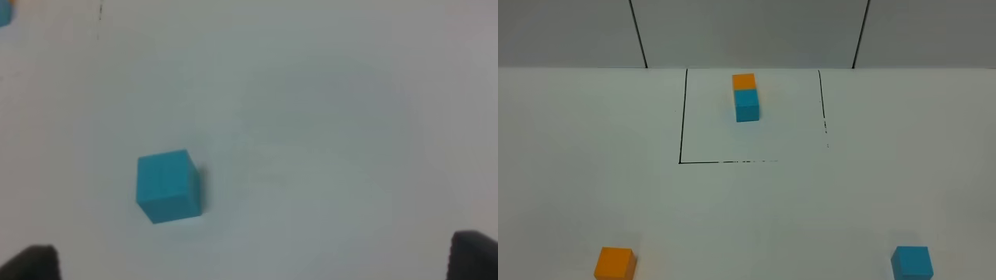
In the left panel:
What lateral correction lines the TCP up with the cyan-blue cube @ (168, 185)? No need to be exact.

left by 5 centimeters

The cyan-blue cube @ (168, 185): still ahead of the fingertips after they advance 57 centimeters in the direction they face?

nope

